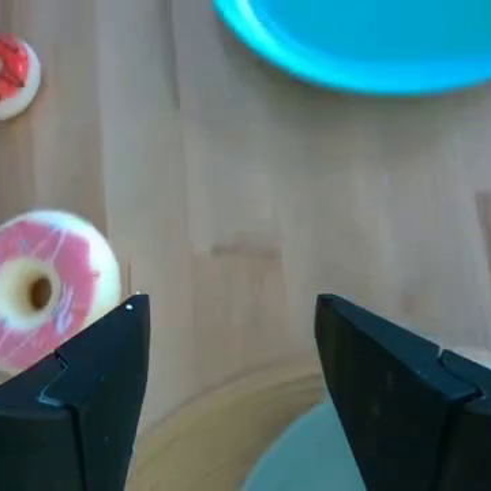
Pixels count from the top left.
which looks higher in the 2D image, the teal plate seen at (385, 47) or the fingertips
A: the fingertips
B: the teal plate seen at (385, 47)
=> B: the teal plate seen at (385, 47)
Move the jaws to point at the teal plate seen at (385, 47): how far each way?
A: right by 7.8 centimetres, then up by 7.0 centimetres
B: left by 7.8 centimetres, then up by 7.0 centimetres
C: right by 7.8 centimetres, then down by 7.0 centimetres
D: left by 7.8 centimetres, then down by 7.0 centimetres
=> A: right by 7.8 centimetres, then up by 7.0 centimetres
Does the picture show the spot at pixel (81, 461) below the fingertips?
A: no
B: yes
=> B: yes
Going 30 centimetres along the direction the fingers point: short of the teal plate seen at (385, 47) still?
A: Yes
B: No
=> B: No
